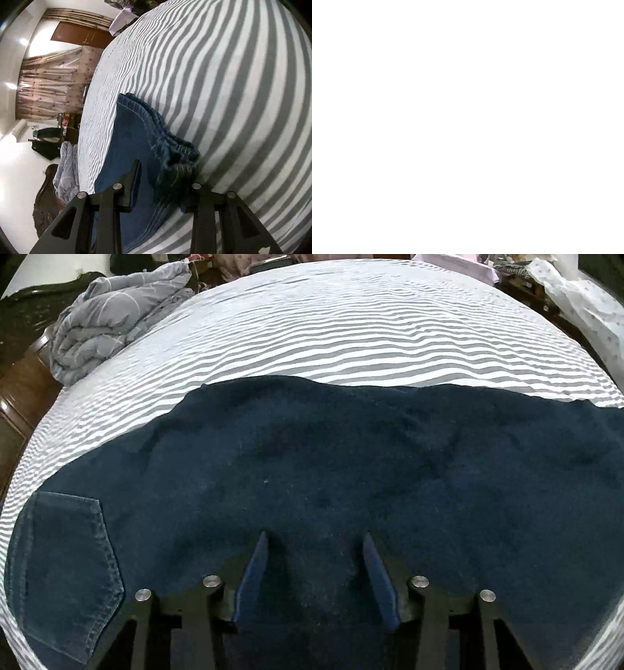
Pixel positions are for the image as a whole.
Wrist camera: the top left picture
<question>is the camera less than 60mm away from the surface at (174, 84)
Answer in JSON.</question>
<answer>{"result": false}</answer>
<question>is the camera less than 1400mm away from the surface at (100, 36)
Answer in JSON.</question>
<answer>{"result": false}</answer>
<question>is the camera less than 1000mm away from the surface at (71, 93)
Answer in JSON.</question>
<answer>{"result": false}</answer>
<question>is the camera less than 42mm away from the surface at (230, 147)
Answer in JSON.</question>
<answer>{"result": false}</answer>
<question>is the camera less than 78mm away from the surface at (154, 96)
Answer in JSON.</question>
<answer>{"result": false}</answer>
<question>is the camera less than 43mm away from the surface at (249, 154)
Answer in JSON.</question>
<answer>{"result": false}</answer>
